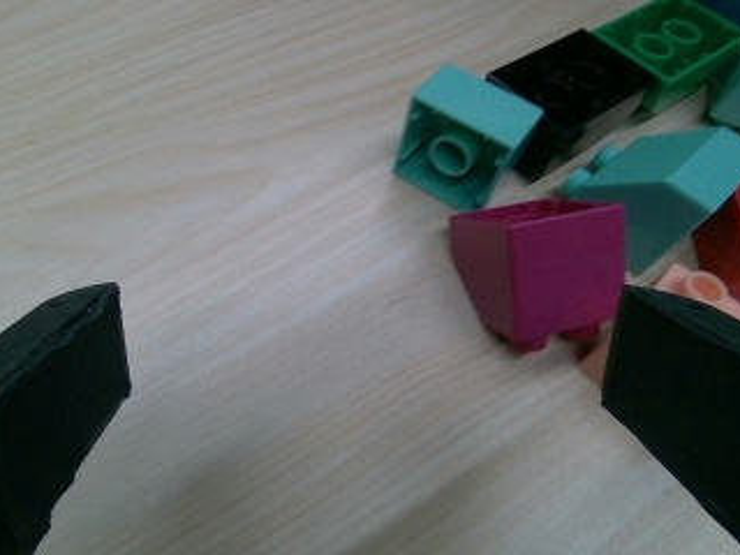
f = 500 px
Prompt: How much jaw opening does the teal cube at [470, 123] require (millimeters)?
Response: 32 millimeters

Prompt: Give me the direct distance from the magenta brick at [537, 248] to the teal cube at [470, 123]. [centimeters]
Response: 3.9 centimeters

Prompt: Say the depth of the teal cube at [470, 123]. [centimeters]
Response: 13.2 centimeters

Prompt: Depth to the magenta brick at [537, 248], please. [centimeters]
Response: 11.7 centimeters

